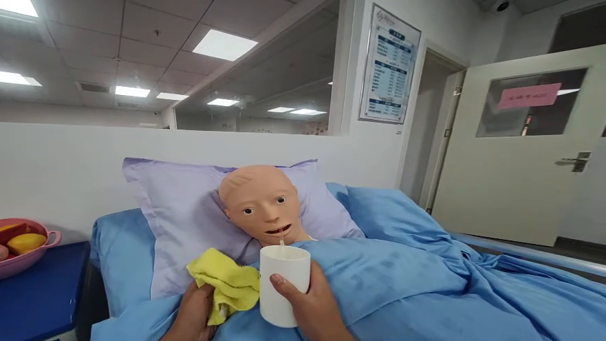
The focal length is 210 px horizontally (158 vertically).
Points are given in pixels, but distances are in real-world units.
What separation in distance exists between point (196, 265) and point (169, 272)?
0.075 metres

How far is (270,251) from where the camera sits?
29.2 cm

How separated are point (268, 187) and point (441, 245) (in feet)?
1.622

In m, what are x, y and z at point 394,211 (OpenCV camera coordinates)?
(0.253, 0.163, 0.732)

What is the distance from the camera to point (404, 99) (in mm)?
1902

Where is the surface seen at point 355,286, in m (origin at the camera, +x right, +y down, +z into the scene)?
(0.077, 0.236, 0.344)

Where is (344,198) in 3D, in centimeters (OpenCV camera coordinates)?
(14.0, 14.1, 87.1)

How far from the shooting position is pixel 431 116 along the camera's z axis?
110.94 inches

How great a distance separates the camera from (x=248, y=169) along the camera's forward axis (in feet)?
1.410

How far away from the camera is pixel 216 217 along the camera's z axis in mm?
418

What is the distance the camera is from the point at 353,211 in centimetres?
77.5

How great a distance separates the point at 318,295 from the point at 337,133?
139.1cm

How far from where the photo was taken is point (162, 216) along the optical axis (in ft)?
1.248

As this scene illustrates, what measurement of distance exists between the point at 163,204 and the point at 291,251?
29.6 centimetres

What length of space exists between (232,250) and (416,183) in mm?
3087

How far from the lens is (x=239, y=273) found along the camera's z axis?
31.2 cm

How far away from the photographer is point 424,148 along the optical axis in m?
3.123

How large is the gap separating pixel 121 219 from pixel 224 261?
0.306 meters
